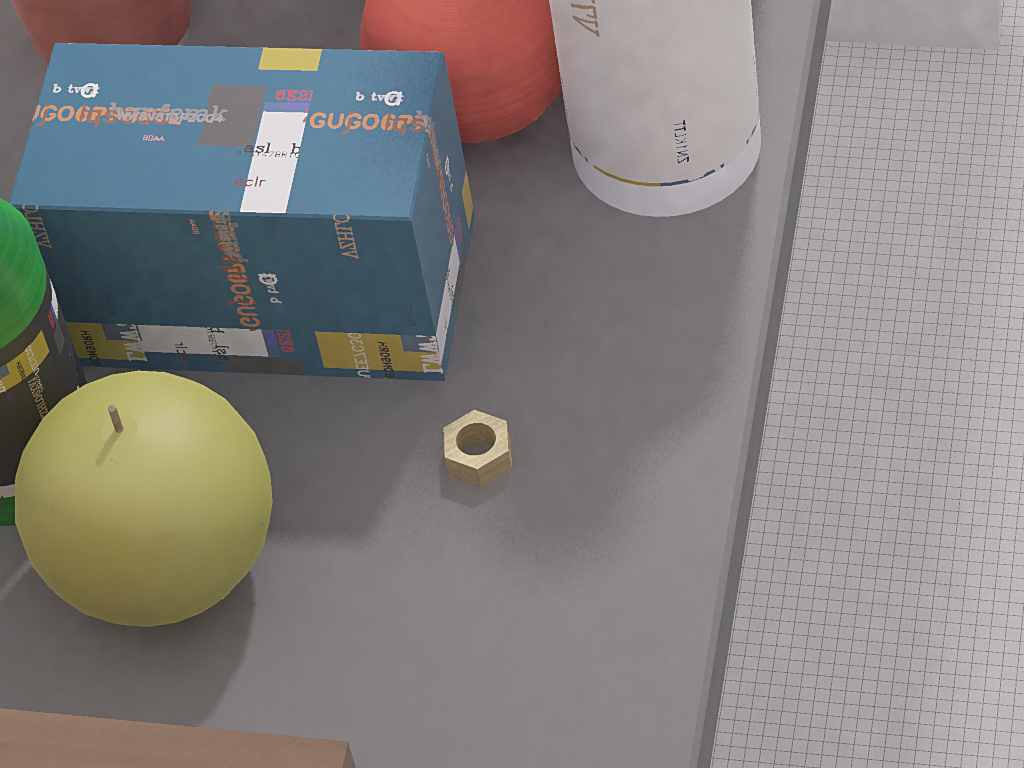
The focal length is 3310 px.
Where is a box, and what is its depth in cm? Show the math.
Pixel: (251, 208)
Endpoints: (235, 372), (248, 47)
Size in the image = √((248 − 235)² + (372 − 47)²) = 325 px
Actual size ≈ 10.2 cm
Distance from the camera = focal length × actual size / size in the image = 3310 × 10.2 / 325 = 103.9 cm
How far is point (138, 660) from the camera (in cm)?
97.5
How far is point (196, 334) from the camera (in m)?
1.021
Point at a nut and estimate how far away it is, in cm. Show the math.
Pixel: (473, 434)
Endpoints: (475, 410), (479, 486)
Size in the image = √((479 − 475)² + (486 − 410)²) = 76 px
Actual size ≈ 2.4 cm
Distance from the camera = focal length × actual size / size in the image = 3310 × 2.4 / 76 = 104.5 cm
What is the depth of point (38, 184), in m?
0.986
